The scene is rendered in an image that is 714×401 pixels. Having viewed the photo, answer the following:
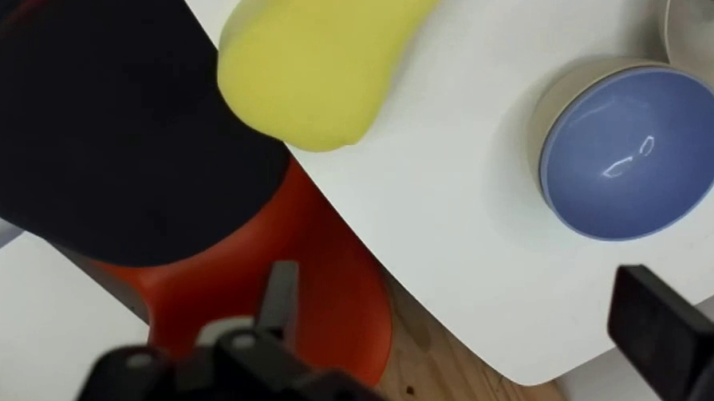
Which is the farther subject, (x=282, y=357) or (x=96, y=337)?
(x=96, y=337)

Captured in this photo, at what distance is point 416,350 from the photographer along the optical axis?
3.091 ft

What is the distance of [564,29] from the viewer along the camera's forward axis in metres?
0.513

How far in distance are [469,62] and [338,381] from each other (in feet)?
1.497

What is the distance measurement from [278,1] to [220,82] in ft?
0.226

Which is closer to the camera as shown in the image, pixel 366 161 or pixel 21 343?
pixel 366 161

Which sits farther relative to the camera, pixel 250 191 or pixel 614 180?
pixel 250 191

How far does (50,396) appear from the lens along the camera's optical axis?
1.043m

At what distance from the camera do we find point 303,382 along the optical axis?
9.4cm

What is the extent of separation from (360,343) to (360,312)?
1.50 inches

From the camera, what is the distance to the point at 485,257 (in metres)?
0.632

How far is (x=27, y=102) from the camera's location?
76.6 centimetres

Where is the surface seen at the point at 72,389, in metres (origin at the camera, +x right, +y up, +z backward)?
(-0.515, -0.344, -1.043)

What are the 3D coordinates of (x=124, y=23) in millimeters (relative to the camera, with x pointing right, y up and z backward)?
(-292, 223, -737)

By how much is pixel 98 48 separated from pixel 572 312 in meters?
0.674

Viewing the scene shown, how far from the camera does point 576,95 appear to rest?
47.3 centimetres

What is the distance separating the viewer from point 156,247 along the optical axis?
920 mm
